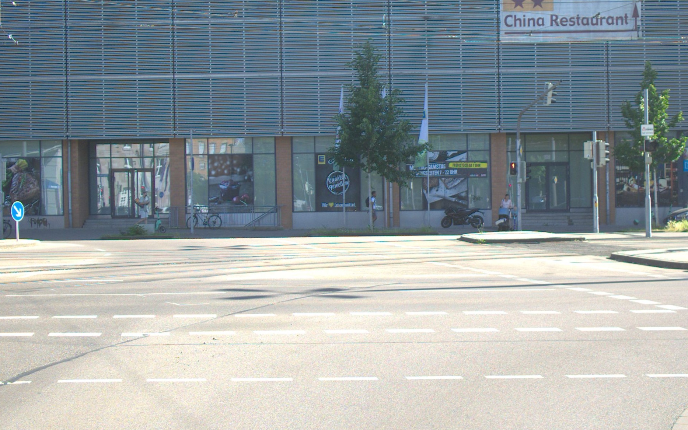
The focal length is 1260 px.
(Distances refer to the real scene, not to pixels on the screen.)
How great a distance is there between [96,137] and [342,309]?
4889cm

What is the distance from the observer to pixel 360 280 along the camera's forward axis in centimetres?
2077

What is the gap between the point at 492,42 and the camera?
6221 cm

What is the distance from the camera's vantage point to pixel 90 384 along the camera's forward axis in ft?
32.6

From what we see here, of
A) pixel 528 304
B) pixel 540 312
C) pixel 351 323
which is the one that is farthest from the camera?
pixel 528 304

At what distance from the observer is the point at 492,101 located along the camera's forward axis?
62282 millimetres

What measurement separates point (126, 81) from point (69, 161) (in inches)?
200

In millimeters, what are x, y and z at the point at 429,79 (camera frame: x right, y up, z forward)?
(4212, 6673, 62343)

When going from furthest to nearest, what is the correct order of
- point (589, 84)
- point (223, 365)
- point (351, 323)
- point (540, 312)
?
1. point (589, 84)
2. point (540, 312)
3. point (351, 323)
4. point (223, 365)

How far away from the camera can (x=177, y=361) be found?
36.8ft

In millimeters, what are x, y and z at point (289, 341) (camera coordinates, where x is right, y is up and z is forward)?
(-543, -1259, 12694)

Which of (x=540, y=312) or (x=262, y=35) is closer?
(x=540, y=312)

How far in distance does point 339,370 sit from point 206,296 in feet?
22.1

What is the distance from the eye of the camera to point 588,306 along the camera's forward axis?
1635 cm

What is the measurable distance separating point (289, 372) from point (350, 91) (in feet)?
172

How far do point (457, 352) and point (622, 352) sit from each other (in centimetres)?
160

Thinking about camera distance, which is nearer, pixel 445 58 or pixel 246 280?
pixel 246 280

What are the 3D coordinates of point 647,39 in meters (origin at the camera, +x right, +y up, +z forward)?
(14.86, 8.53, 61.81)

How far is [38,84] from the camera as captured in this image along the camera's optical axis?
6305 cm

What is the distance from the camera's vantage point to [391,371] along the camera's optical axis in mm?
10923

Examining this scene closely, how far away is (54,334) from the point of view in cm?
1306

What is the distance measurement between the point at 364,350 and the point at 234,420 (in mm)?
3777
